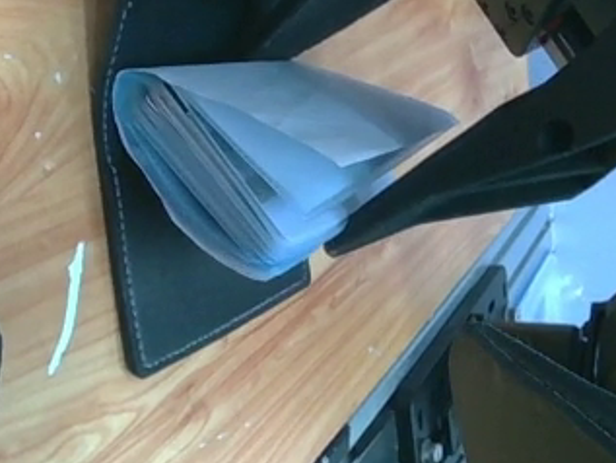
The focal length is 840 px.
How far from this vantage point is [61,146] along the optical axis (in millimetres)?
203

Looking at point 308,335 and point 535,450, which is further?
point 308,335

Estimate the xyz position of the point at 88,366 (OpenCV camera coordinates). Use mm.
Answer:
(-57, 35, 212)

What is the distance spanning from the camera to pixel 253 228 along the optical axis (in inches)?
8.16

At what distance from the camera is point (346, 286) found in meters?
0.361

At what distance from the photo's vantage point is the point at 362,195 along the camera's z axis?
0.233 metres

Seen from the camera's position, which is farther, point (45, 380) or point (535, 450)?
point (45, 380)

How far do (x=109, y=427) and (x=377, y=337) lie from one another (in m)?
0.192

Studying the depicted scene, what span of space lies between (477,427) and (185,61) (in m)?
0.135

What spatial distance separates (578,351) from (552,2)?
0.278 metres

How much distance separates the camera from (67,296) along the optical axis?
205 mm

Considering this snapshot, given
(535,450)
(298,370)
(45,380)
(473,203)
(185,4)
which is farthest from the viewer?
(298,370)

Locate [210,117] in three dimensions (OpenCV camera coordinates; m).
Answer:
(-0.024, -0.028, 0.205)

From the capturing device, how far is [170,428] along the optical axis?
0.804 ft

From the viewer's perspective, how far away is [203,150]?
0.207 meters

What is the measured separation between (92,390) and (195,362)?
0.158 ft

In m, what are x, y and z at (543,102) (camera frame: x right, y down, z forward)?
(0.053, -0.029, 0.196)

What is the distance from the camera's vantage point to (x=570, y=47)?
9.50 inches

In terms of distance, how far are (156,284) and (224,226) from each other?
0.106 ft

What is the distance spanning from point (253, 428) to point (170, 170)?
0.375 ft

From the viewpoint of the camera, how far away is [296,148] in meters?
0.210

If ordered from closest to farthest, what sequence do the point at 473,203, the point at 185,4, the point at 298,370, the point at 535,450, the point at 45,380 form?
the point at 535,450, the point at 45,380, the point at 185,4, the point at 473,203, the point at 298,370
